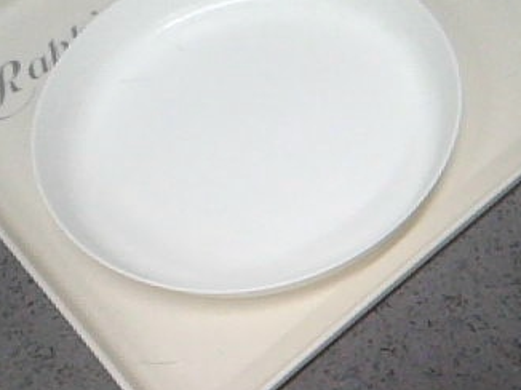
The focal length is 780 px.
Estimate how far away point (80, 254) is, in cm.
33.2
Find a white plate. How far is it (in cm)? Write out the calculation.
Pixel: (253, 117)
Endpoints: (34, 127), (456, 127)
Span in the image = 456 − 34 = 422 px
Actual span ≈ 18.1 cm
Distance from the camera = focal length × actual span / span in the image = 780 × 18.1 / 422 = 33.5 cm
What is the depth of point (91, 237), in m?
0.323
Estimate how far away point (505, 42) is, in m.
0.358
